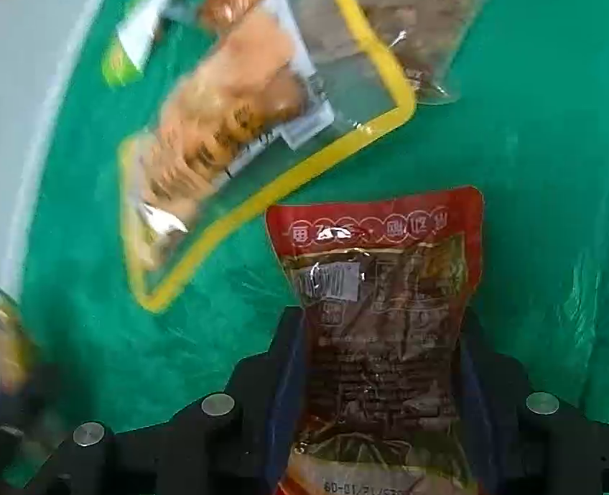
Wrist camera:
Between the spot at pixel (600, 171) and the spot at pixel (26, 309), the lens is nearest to the spot at pixel (600, 171).
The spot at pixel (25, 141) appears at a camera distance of 31.7cm.
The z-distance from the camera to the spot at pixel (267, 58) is 17.2cm.
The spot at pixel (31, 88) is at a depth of 31.4cm.
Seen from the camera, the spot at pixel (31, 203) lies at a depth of 32.9cm.
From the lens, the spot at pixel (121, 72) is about 28.3cm away.
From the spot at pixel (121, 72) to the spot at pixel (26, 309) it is 20.2cm.
